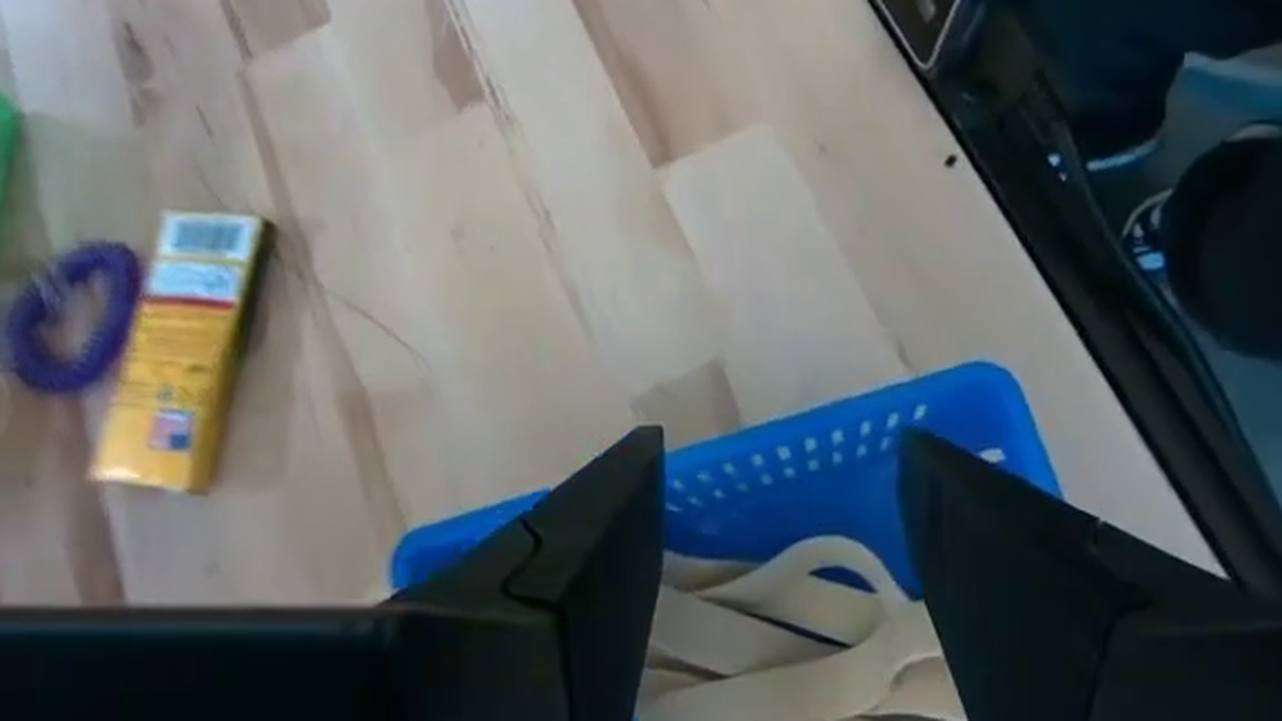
Operator: Where, left or right, would the small yellow rectangular box seen at (165, 422) be in a top-bottom flipped copy of the picture?
Robot: Left.
Operator: Measuring x from the photo's centre, increasing to the right, is the small yellow rectangular box seen at (165, 422)'s horizontal error negative or positive?
Robot: Negative.
